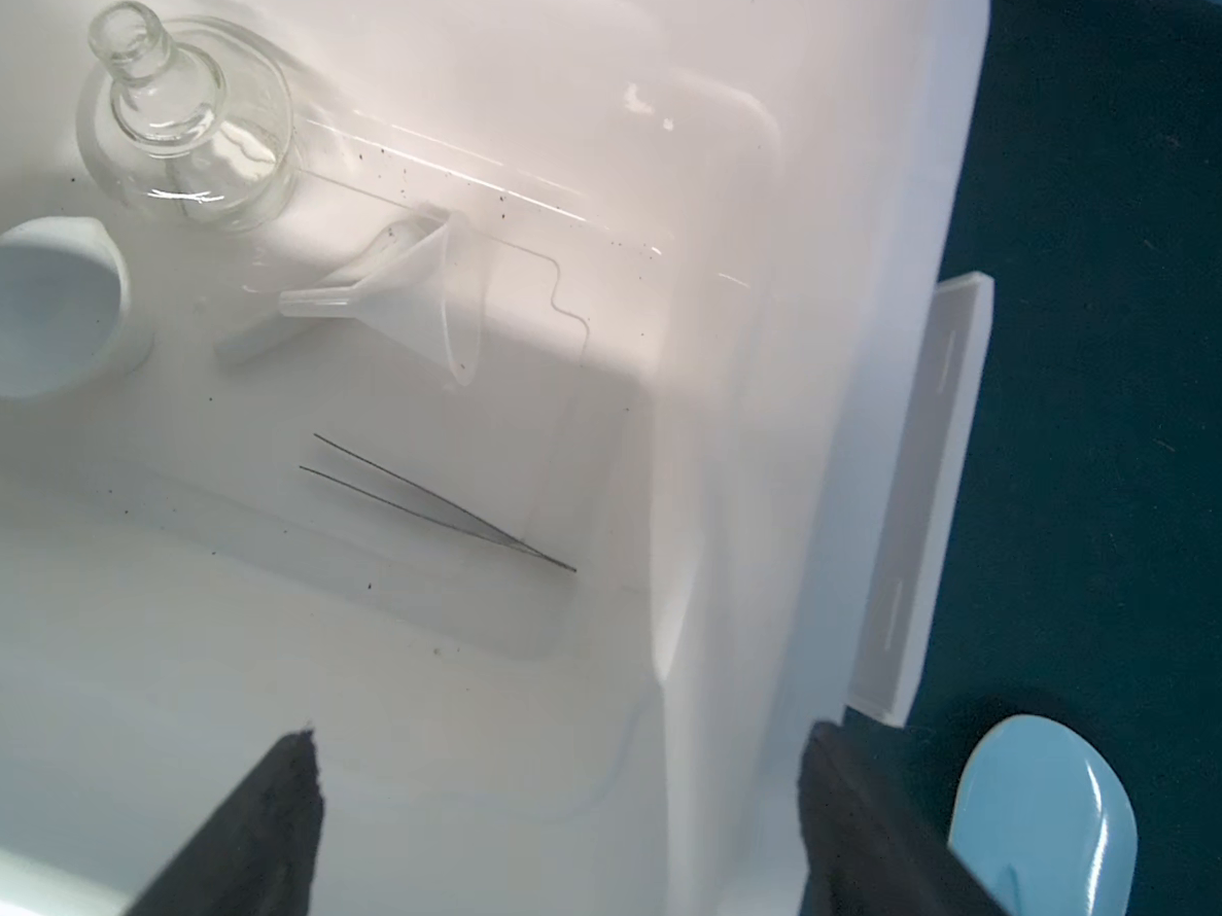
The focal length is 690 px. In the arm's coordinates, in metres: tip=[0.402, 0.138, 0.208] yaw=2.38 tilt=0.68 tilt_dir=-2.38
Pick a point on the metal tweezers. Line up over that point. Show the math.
Metal tweezers: at (441, 502)
Going straight down, the gripper lands at: (519, 609)
Error right in the picture ≈ -0.033 m
Error up in the picture ≈ 0.040 m
Picture right, in the arm's axes = (cos(yaw), sin(yaw)) = (cos(2.38), sin(2.38)) = (-0.724, 0.690)
Picture up, in the arm's axes = (-sin(yaw), cos(yaw)) = (-0.690, -0.724)
Move = error right × picture right + error up × picture up = -0.033 × (-0.724, 0.690) + 0.040 × (-0.690, -0.724) = (-0.004, -0.052) m
Target = tip + move = (0.402, 0.138) + (-0.004, -0.052) = (0.398, 0.086) m
Distance to move = √((-0.004)² + (-0.052)²) = 0.052 m
Lined up before moving (within 0.02 m)? 0.052 ≥ 0.02, so no
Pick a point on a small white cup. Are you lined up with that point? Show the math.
Small white cup: at (38, 322)
Going straight down, the gripper lands at: (519, 609)
Error right in the picture ≈ -0.167 m
Error up in the picture ≈ 0.096 m
Picture right, in the arm's axes = (cos(yaw), sin(yaw)) = (cos(2.38), sin(2.38)) = (-0.724, 0.690)
Picture up, in the arm's axes = (-sin(yaw), cos(yaw)) = (-0.690, -0.724)
Move = error right × picture right + error up × picture up = -0.167 × (-0.724, 0.690) + 0.096 × (-0.690, -0.724) = (0.055, -0.185) m
Target = tip + move = (0.402, 0.138) + (0.055, -0.185) = (0.457, -0.047) m
Distance to move = √(0.055² + (-0.185)²) = 0.193 m
Lined up (within 0.02 m)? 0.193 ≥ 0.02, so no
